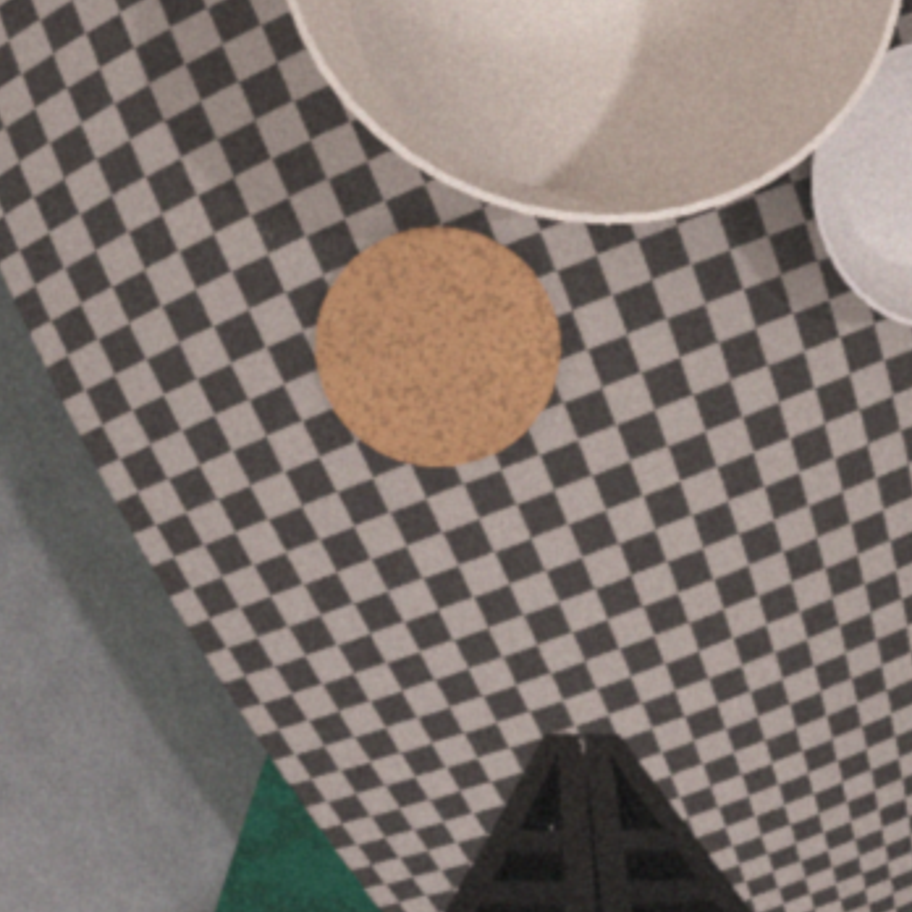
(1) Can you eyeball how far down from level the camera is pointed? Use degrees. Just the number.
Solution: 71
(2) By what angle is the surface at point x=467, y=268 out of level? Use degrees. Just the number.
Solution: 0
